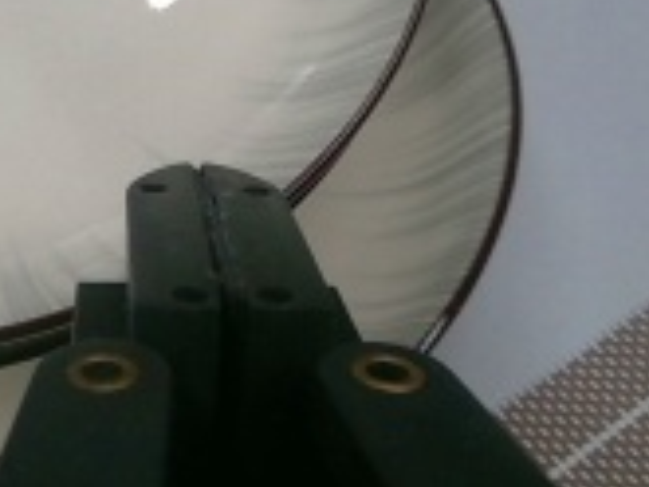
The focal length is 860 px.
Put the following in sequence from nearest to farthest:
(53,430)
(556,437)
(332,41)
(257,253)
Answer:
(53,430) < (257,253) < (556,437) < (332,41)

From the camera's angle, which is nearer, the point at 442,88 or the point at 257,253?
the point at 257,253

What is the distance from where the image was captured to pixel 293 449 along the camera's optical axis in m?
0.080

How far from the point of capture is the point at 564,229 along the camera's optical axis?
174 millimetres

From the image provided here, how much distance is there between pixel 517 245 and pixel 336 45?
0.168ft

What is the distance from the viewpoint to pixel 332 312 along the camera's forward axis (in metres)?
0.080

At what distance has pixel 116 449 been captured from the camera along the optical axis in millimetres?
61

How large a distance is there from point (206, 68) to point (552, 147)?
0.072 metres

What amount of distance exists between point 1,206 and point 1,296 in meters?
0.021

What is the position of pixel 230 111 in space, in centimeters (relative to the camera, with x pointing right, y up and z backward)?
(-1.9, 2.7, -17.4)

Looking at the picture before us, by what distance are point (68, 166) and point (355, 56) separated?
0.060 meters

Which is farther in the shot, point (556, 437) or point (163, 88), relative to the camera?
point (163, 88)

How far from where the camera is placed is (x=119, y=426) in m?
0.064

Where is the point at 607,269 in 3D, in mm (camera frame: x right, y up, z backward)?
(50, -4, -171)

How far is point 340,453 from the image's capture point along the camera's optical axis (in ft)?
0.223

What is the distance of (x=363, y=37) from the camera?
6.70 inches

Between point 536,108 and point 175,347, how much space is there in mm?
131

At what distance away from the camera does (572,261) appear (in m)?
0.171

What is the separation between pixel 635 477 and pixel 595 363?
0.064ft

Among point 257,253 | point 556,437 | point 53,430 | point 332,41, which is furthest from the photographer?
point 332,41

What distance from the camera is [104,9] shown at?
18.2 centimetres

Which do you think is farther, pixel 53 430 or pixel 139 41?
pixel 139 41

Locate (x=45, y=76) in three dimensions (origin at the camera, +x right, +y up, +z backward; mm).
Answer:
(-58, 35, -172)
